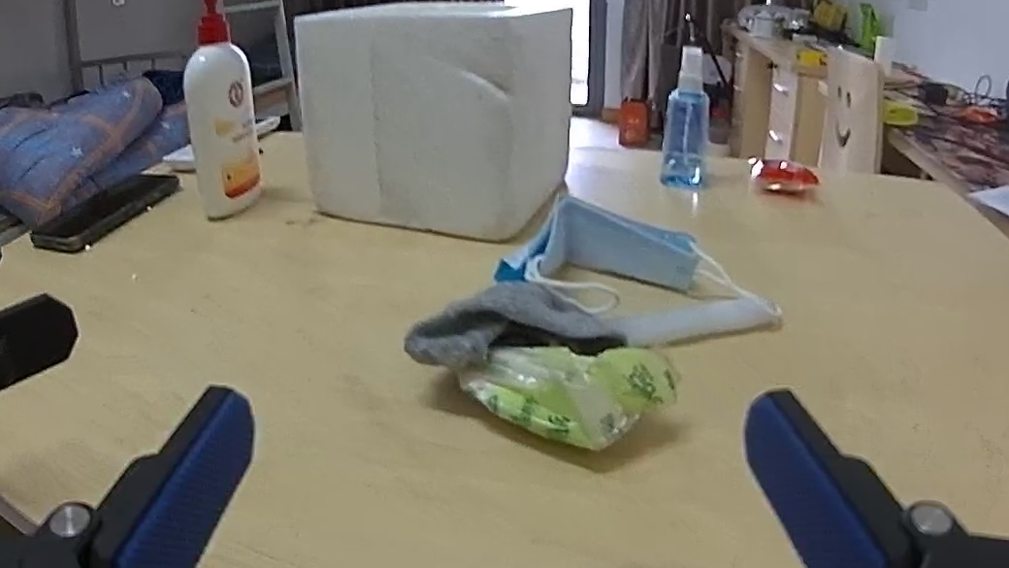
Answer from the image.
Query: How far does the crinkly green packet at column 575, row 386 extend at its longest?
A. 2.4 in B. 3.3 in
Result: B. 3.3 in
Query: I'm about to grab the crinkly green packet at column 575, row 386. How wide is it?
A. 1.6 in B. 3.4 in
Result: A. 1.6 in
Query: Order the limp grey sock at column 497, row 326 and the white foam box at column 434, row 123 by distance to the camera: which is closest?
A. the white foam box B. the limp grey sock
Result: B. the limp grey sock
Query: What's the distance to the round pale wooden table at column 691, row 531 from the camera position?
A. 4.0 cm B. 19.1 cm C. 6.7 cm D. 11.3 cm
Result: B. 19.1 cm
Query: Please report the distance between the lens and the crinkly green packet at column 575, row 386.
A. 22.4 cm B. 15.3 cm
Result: A. 22.4 cm
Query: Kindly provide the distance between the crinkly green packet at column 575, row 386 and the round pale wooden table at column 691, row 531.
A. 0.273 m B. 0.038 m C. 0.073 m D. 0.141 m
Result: C. 0.073 m
